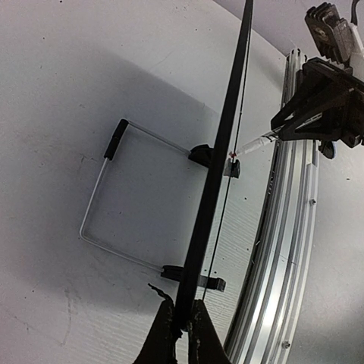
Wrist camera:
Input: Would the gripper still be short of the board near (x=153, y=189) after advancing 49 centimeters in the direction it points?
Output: nope
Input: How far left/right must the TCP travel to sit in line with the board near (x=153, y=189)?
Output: Estimate: 3.8 centimeters to the left.
